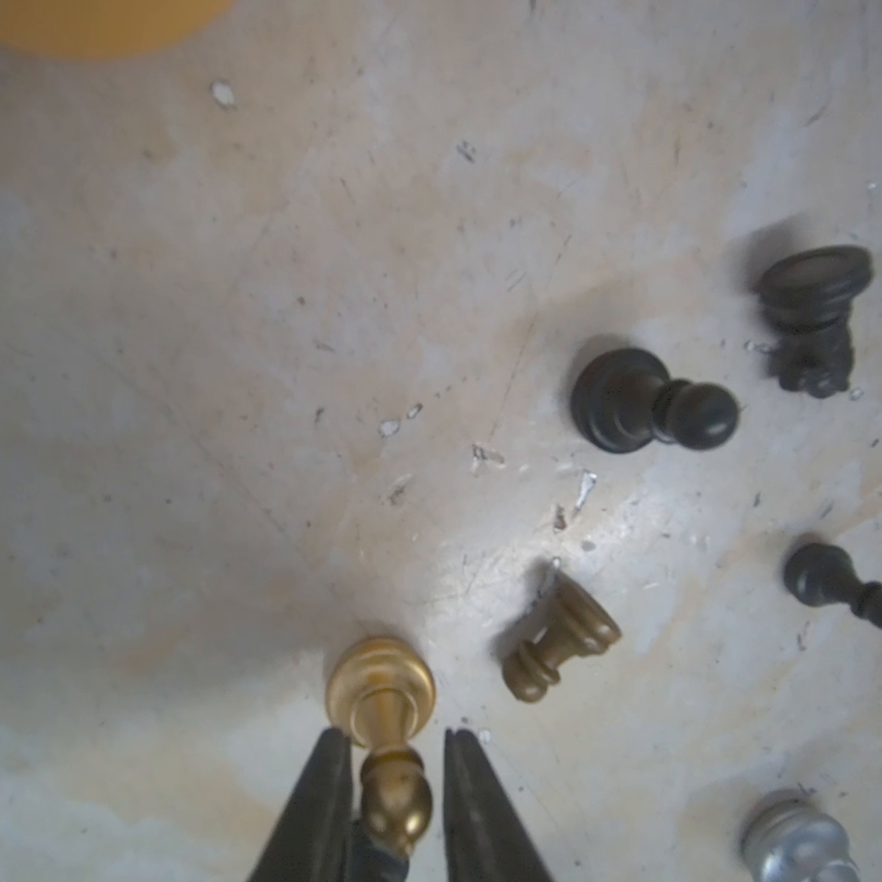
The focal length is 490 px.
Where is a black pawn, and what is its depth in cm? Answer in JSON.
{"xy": [633, 409], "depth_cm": 9.8}
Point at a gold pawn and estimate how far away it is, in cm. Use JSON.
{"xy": [383, 681], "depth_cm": 10.9}
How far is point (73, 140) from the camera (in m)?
0.084
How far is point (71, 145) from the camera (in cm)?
8.5
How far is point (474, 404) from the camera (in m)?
0.104
